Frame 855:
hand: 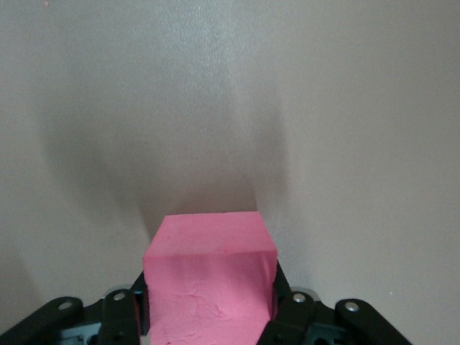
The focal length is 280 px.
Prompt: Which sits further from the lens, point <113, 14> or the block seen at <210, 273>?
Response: Point <113, 14>.

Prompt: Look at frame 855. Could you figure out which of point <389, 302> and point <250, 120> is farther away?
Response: Point <389, 302>.

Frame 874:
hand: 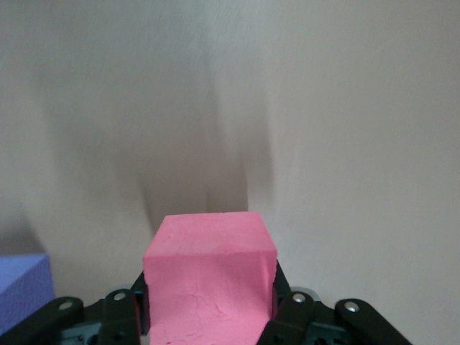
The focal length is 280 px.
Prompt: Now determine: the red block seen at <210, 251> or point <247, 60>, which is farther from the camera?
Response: Point <247, 60>.

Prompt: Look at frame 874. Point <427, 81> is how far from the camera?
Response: 19.9 centimetres.

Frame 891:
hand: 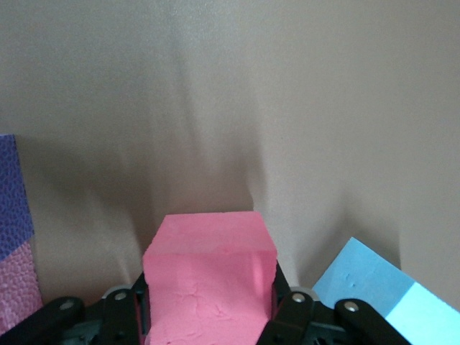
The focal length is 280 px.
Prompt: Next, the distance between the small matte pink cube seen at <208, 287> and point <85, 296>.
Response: 10.2 centimetres.

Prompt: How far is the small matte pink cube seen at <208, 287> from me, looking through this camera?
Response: 12.4 centimetres.

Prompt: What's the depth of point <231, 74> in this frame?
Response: 16.5 centimetres.

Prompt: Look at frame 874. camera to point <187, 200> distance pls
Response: 19.8 centimetres.

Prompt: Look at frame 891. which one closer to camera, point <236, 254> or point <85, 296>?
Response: Point <236, 254>.

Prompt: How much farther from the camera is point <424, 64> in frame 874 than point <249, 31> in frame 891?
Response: 3.5 centimetres.

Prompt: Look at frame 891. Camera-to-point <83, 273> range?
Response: 17.3 centimetres.

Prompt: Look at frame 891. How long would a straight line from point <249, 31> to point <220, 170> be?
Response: 8.4 centimetres.

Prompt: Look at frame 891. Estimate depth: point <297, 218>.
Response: 19.2 centimetres.

